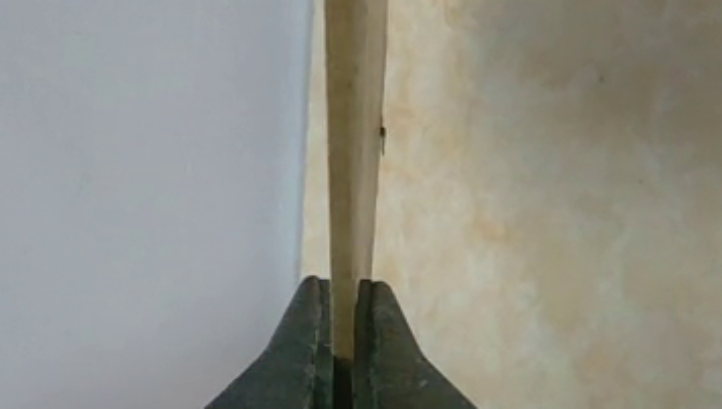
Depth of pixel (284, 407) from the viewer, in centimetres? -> 9.4 centimetres
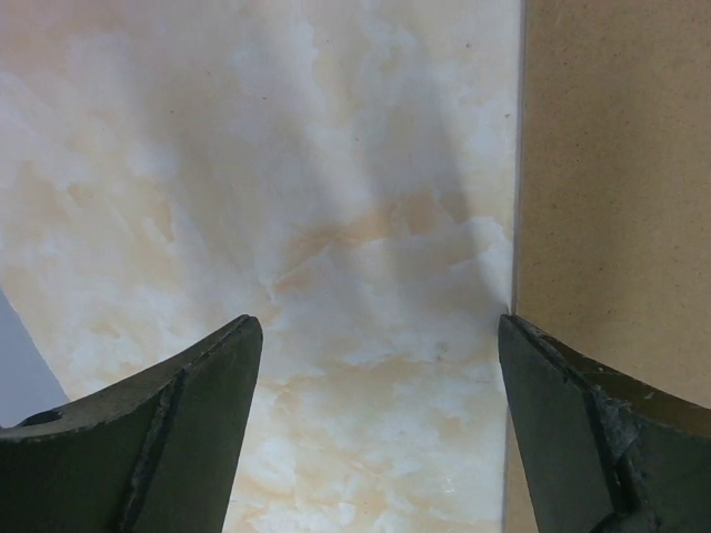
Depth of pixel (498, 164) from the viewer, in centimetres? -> 13.2 centimetres
